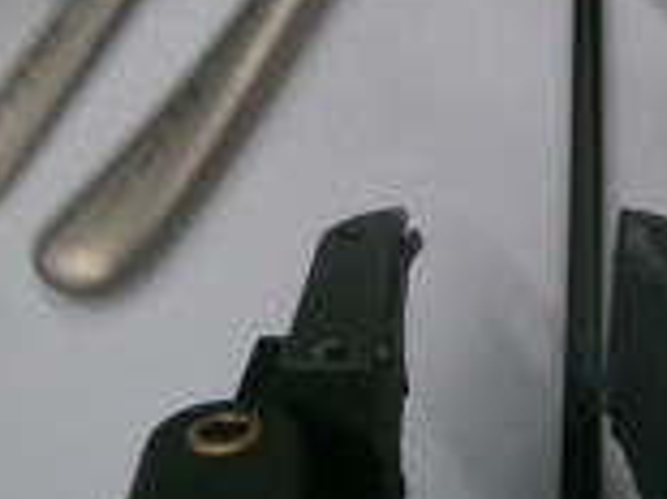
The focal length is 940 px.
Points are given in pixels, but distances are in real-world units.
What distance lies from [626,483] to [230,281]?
65 millimetres

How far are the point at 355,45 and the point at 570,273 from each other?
0.06 meters

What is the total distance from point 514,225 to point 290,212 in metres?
0.04

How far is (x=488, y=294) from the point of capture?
0.440 feet

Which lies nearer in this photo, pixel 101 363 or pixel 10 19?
pixel 101 363

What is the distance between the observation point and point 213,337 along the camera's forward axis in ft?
0.47

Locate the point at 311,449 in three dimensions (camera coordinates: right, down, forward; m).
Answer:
(-0.001, 0.015, 0.073)

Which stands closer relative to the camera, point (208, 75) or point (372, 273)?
point (372, 273)

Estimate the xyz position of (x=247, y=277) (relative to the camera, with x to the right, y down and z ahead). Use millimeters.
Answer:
(-13, 4, 145)

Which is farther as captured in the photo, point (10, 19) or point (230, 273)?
point (10, 19)

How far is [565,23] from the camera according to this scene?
0.496 ft

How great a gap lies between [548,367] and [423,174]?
1.45 inches

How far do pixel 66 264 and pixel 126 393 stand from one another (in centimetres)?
2.3

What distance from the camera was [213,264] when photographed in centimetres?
14.8

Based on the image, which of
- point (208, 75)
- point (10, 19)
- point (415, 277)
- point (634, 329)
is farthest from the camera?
point (10, 19)

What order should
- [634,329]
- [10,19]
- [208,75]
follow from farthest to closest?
[10,19] > [208,75] > [634,329]

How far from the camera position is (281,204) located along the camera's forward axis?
5.88 inches

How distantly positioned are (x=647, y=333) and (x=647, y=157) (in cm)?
5.9

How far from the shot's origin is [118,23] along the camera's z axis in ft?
0.57

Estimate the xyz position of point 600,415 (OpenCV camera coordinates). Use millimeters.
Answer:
(36, 22, 123)

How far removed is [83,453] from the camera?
0.14 metres

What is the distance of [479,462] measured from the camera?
12.4 cm

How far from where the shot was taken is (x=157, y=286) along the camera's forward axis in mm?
148
